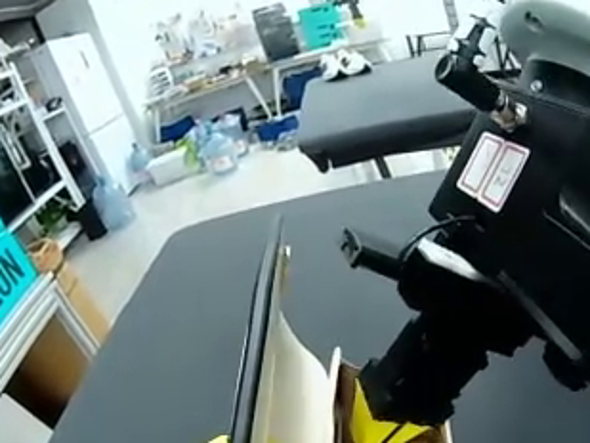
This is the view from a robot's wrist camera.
What is the depth value of the spot at (33, 205)? -> It's 3.18 meters away.
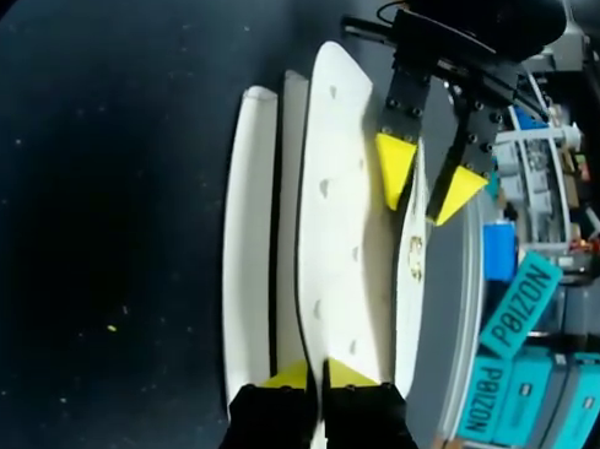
What is the depth value of the spot at (215, 414)? -> It's 0.11 meters away.
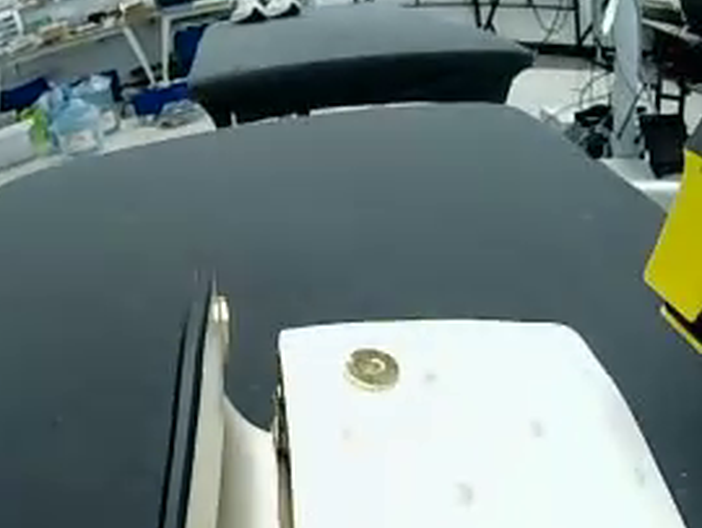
What is the depth value of the spot at (61, 159)? -> It's 3.82 meters away.
